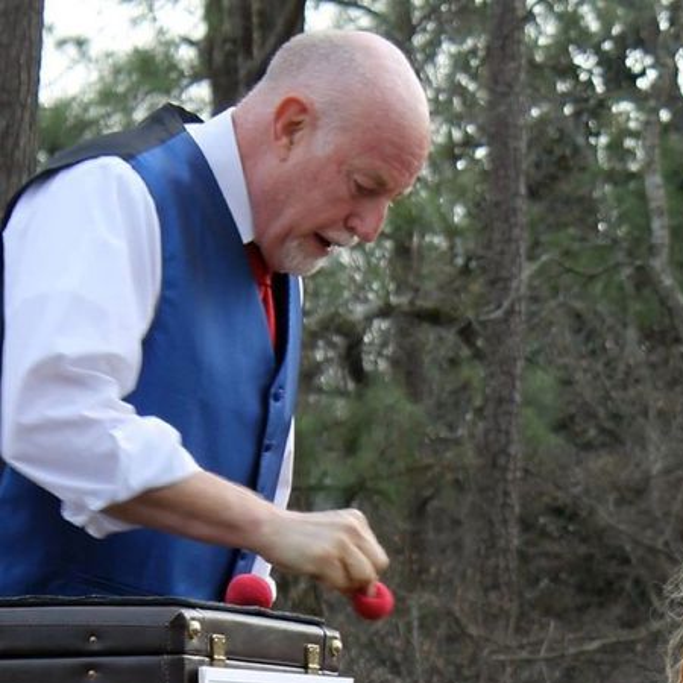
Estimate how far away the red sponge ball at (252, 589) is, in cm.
432.3
